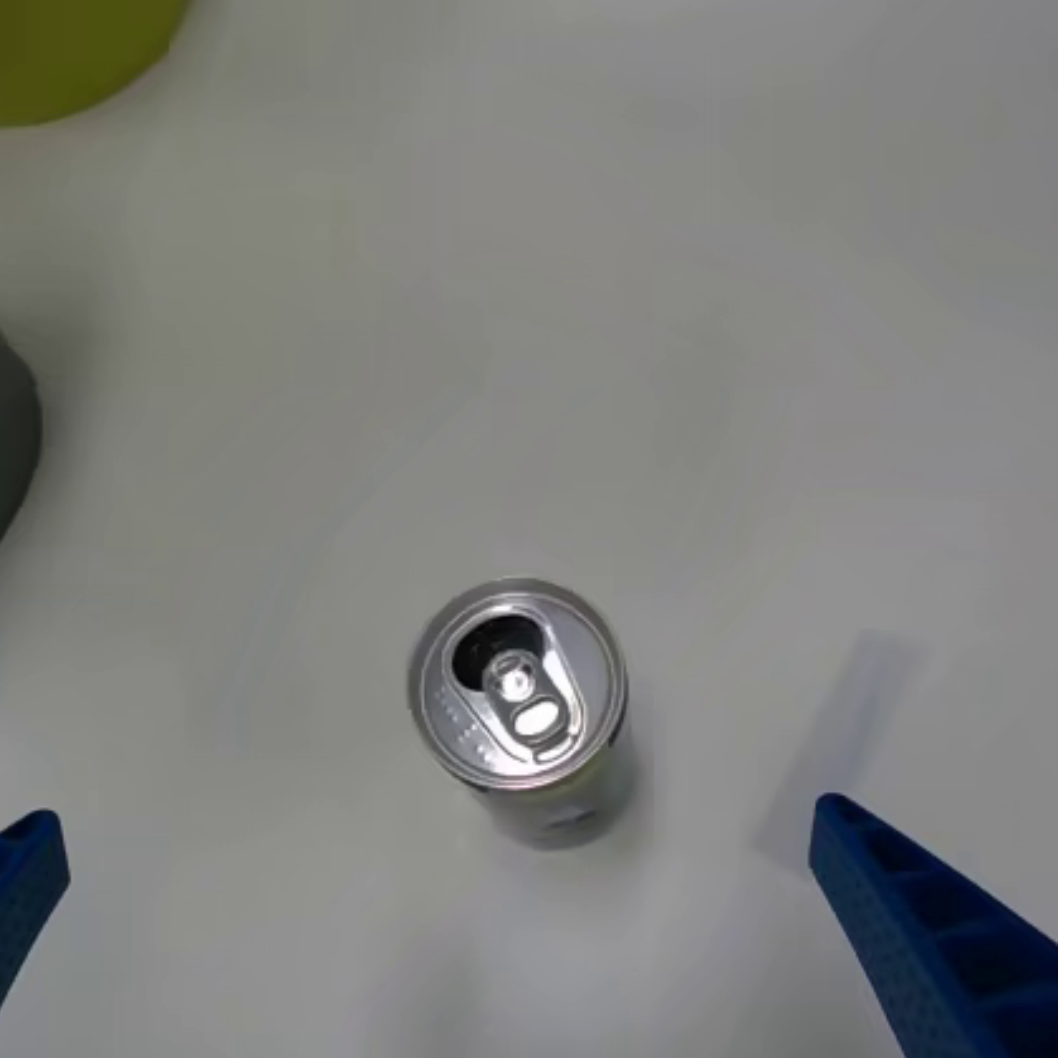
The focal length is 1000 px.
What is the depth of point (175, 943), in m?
0.331
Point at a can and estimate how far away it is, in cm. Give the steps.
Location: (534, 703)
Edges: (413, 714), (625, 707)
Size in pixels = sqrt((625 - 413)^2 + (714 - 707)^2) = 212 px
Real size ≈ 5.0 cm
Depth = focal length * real size / size in pixels = 1000 * 5.0 / 212 = 23.6 cm
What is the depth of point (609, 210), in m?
0.421
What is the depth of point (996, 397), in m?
0.356
